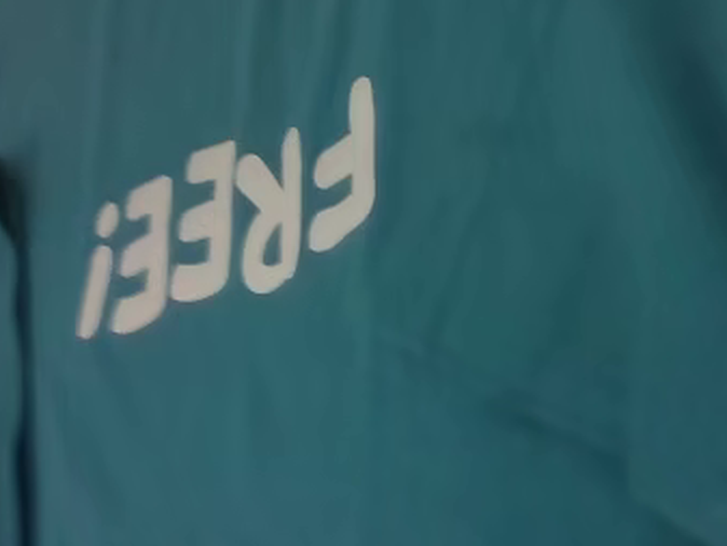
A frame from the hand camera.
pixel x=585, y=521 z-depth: 28 centimetres
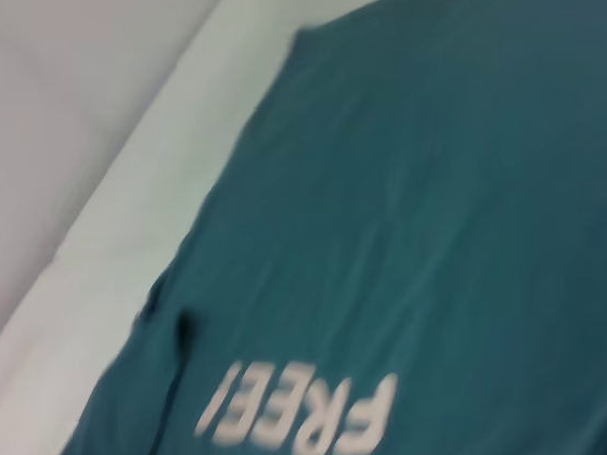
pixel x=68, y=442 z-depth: 58 centimetres
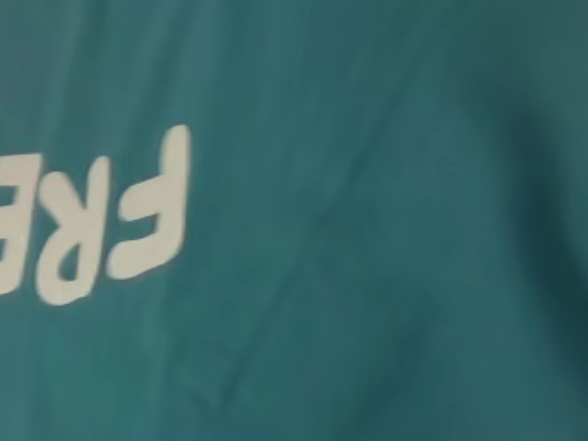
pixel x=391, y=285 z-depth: 27 centimetres
